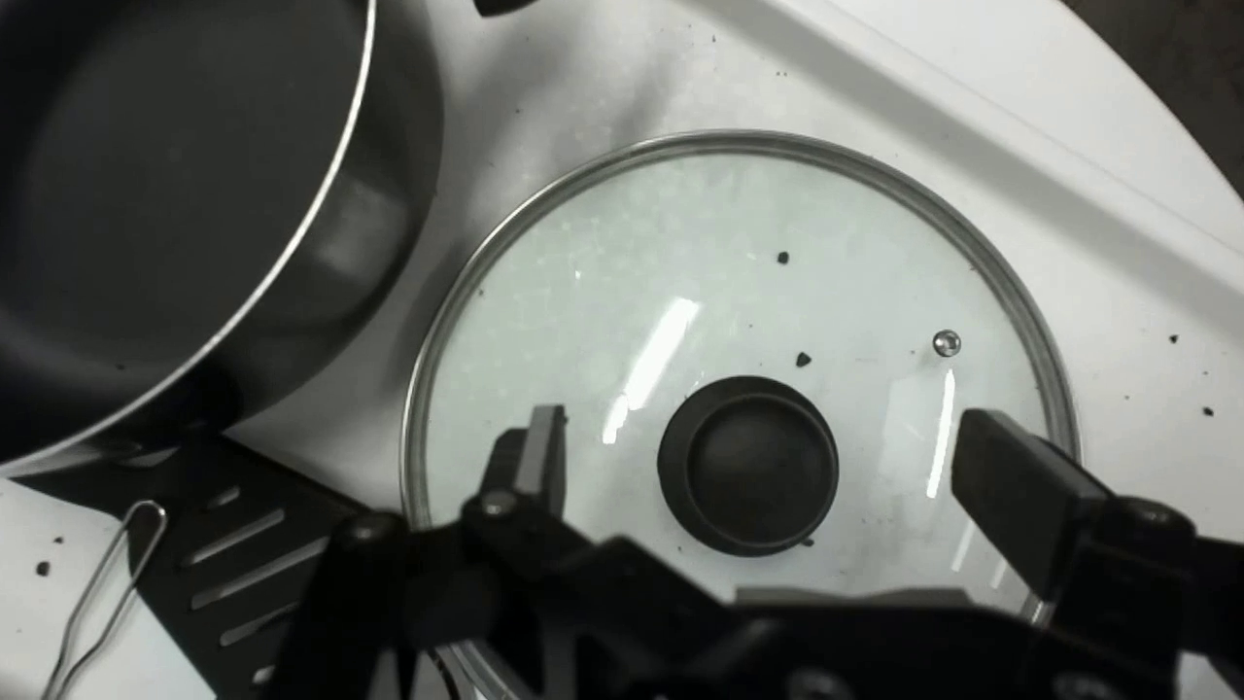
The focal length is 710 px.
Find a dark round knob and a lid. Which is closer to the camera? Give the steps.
Dark round knob: at (749, 453), depth ≈ 22.1 cm
Lid: at (736, 293), depth ≈ 27.8 cm
Compare the depths: 22.1 < 27.8
Answer: dark round knob
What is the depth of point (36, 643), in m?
0.276
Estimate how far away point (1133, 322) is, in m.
0.272
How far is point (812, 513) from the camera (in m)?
0.219
